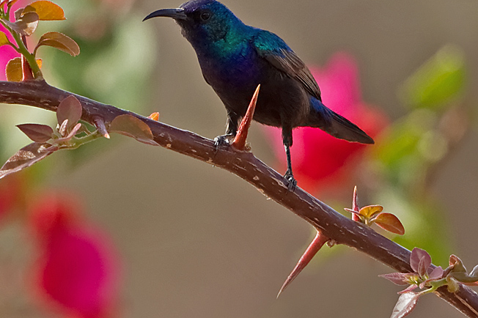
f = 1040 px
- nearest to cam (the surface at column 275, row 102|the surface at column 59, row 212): surface at column 275, row 102
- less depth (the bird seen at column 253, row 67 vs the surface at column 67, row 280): bird seen at column 253, row 67
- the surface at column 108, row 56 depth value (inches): 20.1
